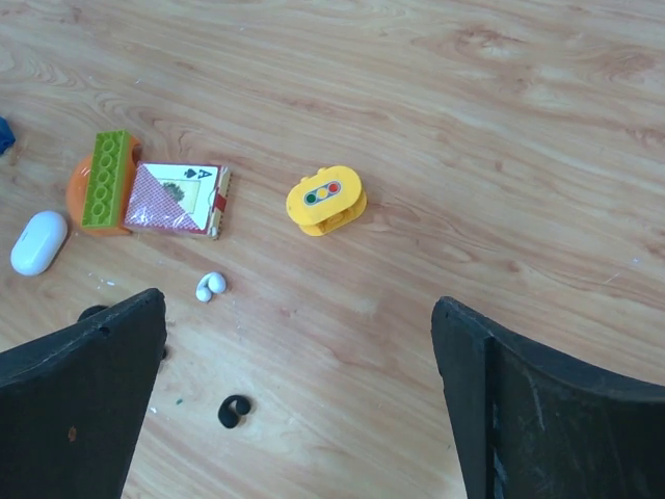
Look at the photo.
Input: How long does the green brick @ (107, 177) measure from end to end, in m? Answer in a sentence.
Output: The real-world length of the green brick @ (107, 177) comes to approximately 0.095 m.
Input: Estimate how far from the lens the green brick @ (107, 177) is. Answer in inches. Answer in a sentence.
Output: Seen from the camera, the green brick @ (107, 177) lies at a depth of 16.6 in.
